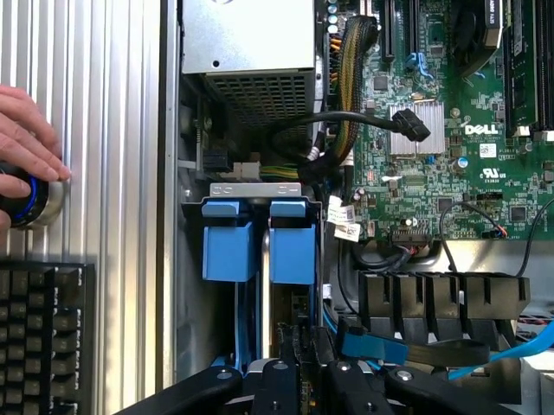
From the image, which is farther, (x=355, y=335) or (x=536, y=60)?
(x=536, y=60)

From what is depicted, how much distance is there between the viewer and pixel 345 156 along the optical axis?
0.739ft

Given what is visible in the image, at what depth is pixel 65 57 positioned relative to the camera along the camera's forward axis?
13.63 inches

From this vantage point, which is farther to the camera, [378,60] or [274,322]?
[378,60]

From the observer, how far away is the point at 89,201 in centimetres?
33.7

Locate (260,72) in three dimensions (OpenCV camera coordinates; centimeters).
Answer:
(-0.7, -6.4, 15.5)

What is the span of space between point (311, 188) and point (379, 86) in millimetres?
107

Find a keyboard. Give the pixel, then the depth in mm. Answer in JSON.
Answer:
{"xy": [43, 336], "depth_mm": 298}

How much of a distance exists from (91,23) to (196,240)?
0.306 m

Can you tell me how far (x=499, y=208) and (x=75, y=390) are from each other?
1.309ft

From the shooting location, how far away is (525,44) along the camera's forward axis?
0.258 metres

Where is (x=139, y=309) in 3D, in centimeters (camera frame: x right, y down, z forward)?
(-13.2, 9.4, 32.7)

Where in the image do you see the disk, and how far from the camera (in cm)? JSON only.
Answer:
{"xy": [291, 247], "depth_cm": 15.9}

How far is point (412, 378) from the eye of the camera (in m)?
0.098

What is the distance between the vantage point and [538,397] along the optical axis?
0.642 feet

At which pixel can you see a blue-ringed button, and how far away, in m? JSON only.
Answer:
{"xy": [36, 202], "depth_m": 0.316}

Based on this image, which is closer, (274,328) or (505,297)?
(274,328)

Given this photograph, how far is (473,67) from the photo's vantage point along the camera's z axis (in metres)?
0.243

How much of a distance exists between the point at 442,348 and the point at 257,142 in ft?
0.613

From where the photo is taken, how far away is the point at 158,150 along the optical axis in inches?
6.07
